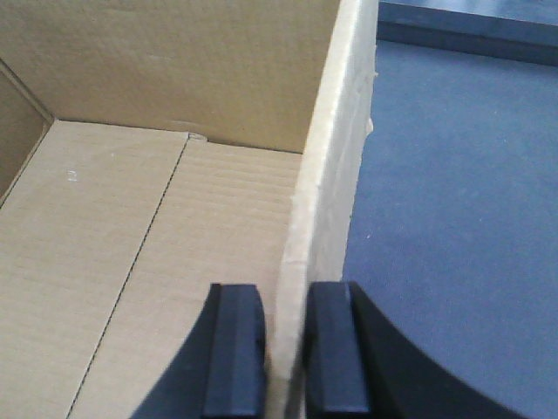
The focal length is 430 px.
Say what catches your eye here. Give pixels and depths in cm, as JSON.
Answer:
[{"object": "carton", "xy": [131, 261], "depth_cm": 31.8}]

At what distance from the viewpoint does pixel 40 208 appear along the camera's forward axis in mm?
353

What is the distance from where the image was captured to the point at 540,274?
0.514 metres

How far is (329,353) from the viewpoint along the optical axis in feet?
0.270

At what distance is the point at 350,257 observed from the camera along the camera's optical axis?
482 millimetres

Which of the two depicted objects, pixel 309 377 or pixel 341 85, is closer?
pixel 309 377

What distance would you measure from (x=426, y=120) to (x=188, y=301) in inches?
20.44

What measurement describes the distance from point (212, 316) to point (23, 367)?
263mm

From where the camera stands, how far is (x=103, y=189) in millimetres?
354

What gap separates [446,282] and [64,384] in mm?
419

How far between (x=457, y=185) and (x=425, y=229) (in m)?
0.091

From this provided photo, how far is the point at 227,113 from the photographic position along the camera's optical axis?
32.7 centimetres

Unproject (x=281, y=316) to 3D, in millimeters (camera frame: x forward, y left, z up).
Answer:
(93, -1, -26)

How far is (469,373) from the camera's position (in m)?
0.466

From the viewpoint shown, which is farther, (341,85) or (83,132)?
(83,132)

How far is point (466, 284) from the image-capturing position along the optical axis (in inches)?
20.40

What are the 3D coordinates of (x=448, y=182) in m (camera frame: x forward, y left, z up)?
(0.609, -0.241, 0.017)

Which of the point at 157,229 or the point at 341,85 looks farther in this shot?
the point at 157,229
